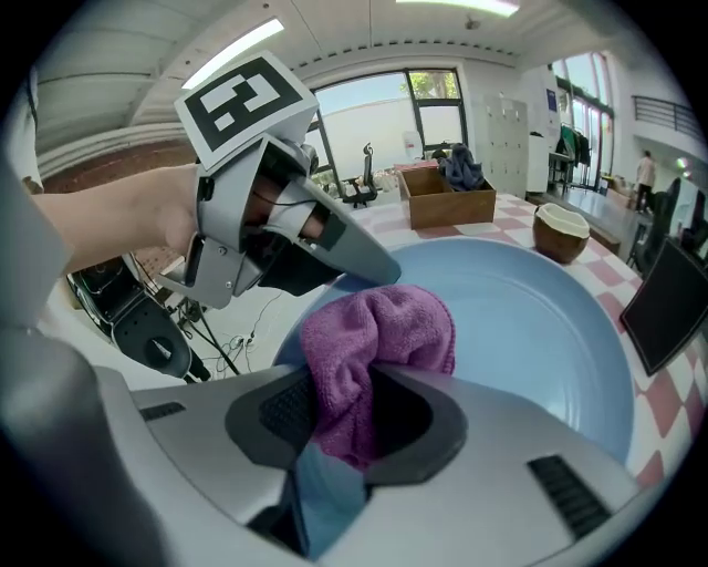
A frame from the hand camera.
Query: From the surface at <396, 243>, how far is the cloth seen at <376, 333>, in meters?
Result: 0.249
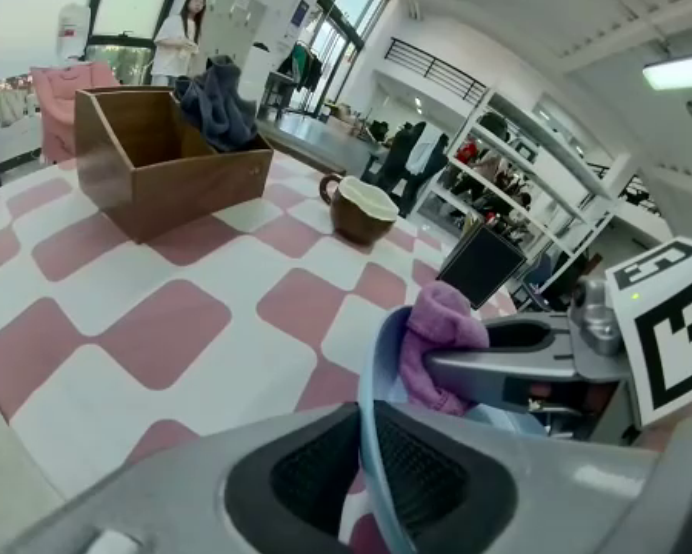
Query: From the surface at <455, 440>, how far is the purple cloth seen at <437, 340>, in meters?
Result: 0.094
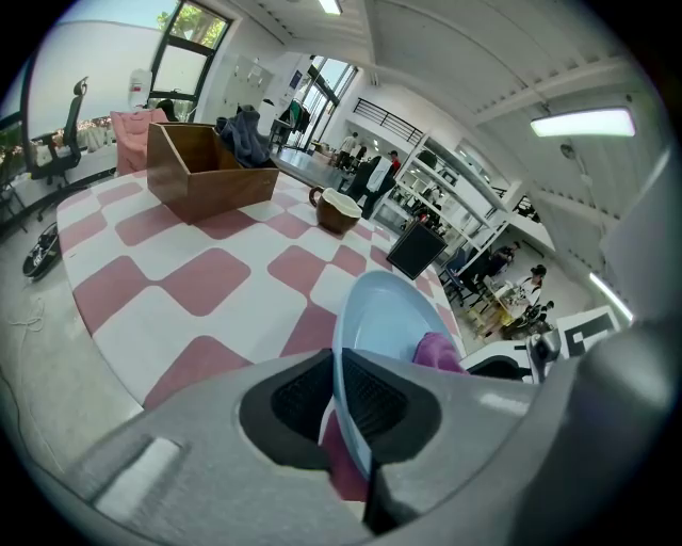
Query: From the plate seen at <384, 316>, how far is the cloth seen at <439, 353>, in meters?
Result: 0.073
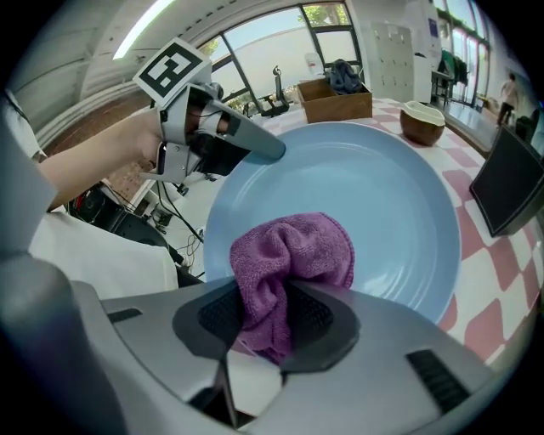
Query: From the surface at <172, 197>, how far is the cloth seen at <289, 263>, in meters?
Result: 2.759
